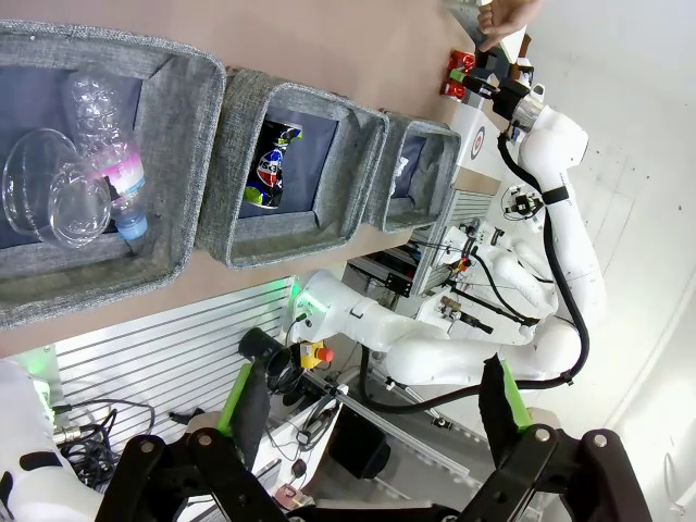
(1) Please report the distance between the lens and the surface at <194, 261>. In inches, please. Number only.
Solution: 19
(2) What's the depth to the surface at <629, 156>, in inches? Number only.
Solution: 106
(3) How far does the camera sit from the surface at <413, 100>, in inches? Number only.
Solution: 31
